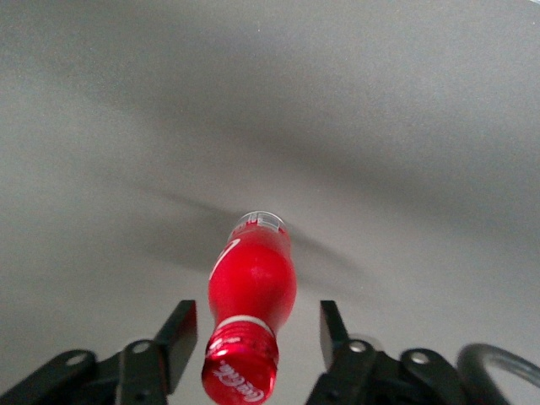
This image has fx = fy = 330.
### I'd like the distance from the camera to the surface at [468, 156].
28.2 cm

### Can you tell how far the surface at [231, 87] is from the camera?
26.9 cm

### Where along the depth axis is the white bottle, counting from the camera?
I don't see a white bottle.

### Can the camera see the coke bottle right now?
yes

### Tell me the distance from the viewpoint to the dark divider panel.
I can't see the dark divider panel here.

